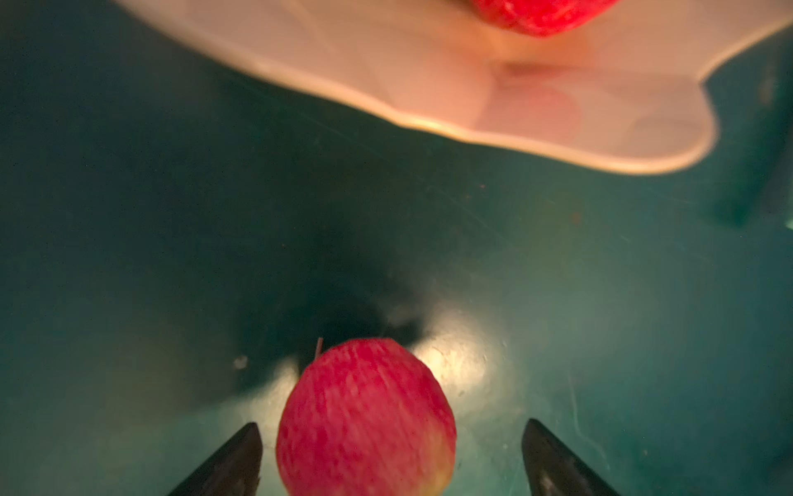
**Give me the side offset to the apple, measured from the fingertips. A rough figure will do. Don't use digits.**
Left by eight millimetres.

